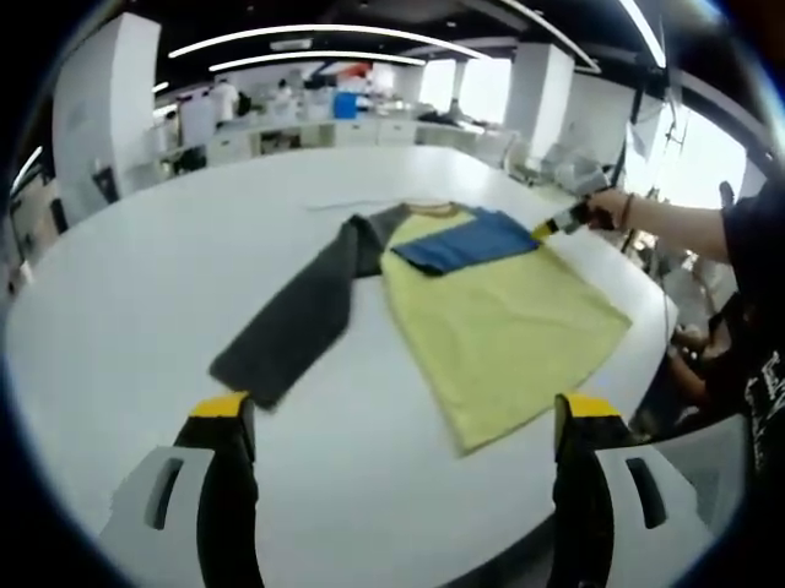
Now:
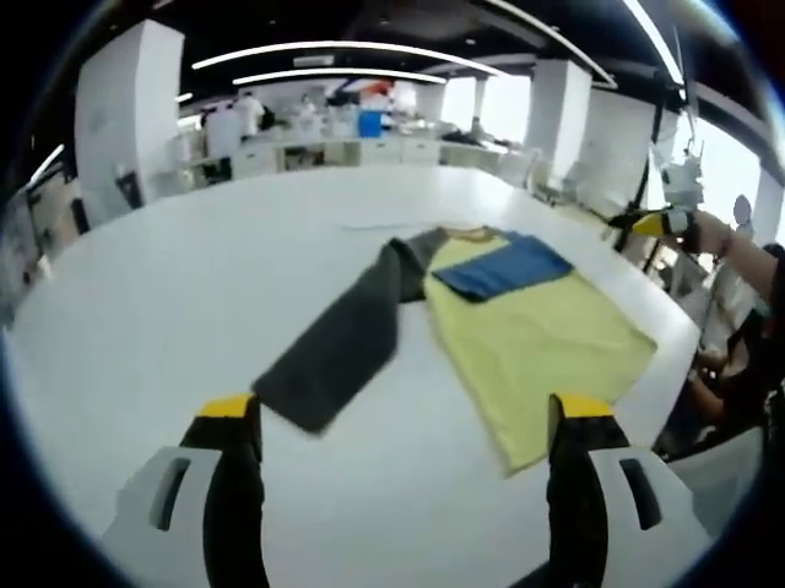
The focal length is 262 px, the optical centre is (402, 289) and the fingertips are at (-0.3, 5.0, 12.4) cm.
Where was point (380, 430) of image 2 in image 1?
[330, 405]
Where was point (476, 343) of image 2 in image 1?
[431, 318]
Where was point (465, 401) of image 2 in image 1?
[417, 377]
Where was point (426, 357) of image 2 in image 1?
[379, 331]
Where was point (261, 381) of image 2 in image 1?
[218, 361]
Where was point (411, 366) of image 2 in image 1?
[363, 341]
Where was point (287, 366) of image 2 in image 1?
[242, 345]
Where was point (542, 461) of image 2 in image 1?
[499, 441]
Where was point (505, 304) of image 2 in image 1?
[465, 279]
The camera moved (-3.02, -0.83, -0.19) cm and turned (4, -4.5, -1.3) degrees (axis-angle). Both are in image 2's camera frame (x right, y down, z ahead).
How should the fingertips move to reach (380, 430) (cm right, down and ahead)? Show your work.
Match in image 1: (330, 405)
Lens distortion: too large to triangulate
Depth by eye ~ 20.2 cm
Right of the camera ~ -1.9 cm
Down from the camera ~ 12.2 cm
Offset = (right, down, depth) - fingertips = (-1.9, 12.2, 20.2) - (-0.3, 5.0, 12.4) = (-1.6, 7.2, 7.8) cm
If I closed now, would that point be between the fingertips? no
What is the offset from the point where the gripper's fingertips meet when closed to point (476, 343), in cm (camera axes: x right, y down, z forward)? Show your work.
Match in image 1: (431, 318)
Lens distortion: too large to triangulate
Depth by eye ~ 28.6 cm
Right of the camera ~ 8.5 cm
Down from the camera ~ 6.2 cm
Offset = (right, down, depth) - fingertips = (8.5, 6.2, 28.6) - (-0.3, 5.0, 12.4) = (8.8, 1.2, 16.2) cm
If I closed now, would that point be between the fingertips? no
